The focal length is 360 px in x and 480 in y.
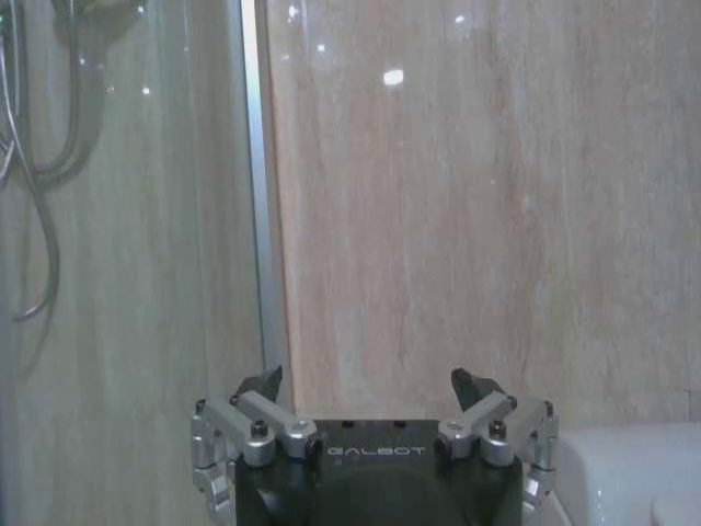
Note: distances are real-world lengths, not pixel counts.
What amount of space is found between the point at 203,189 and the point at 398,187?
0.324 m

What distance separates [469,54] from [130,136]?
22.83 inches

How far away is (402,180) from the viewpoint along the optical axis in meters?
0.556

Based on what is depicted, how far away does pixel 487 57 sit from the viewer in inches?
21.00

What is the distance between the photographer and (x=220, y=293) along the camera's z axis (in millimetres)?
582

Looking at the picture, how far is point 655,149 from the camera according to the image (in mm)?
481

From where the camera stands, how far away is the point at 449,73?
1.789ft

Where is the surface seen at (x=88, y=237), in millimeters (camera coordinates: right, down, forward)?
(-481, -46, 633)

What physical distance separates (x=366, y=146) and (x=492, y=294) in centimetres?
26.1

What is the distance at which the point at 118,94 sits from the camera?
0.619 m

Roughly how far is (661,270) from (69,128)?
97.4 centimetres

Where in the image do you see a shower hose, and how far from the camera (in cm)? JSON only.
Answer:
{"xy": [33, 163], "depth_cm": 64.6}

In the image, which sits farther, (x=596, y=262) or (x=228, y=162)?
(x=228, y=162)

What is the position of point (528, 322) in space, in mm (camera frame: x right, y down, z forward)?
(255, 57, 516)

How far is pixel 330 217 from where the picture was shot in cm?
58.1

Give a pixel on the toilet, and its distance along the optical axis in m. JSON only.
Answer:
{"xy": [629, 472], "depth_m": 0.346}

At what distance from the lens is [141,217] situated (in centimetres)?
61.4

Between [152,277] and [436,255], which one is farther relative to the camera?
[152,277]

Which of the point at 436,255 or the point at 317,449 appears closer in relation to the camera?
the point at 317,449
